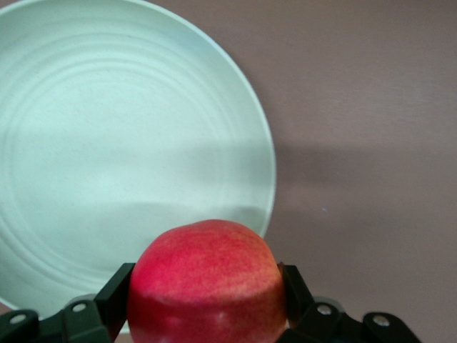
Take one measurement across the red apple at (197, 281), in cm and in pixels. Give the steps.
Physical size ~ 7.2 cm
Opposite edges: (130, 281), (283, 281)
Size in pixels = 283 - 130 = 153 px
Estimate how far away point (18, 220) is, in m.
0.20
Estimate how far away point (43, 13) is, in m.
0.16
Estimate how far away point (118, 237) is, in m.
0.21
